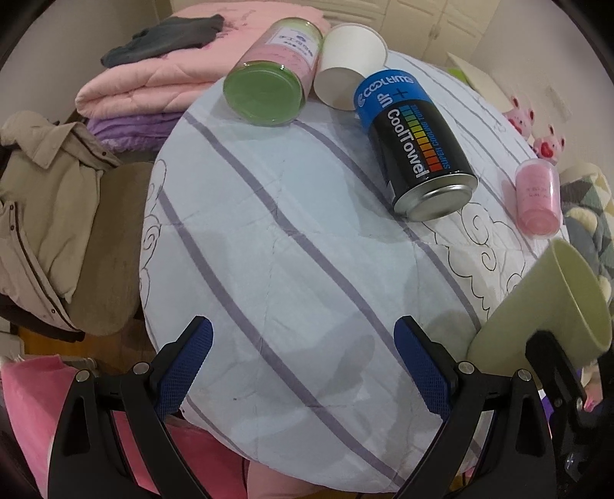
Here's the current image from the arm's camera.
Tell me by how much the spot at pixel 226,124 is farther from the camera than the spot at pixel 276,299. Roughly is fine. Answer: 0.04 meters.
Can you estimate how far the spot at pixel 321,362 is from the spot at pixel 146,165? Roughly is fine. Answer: 0.61 meters.
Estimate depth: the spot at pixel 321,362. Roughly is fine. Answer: 0.12 meters.
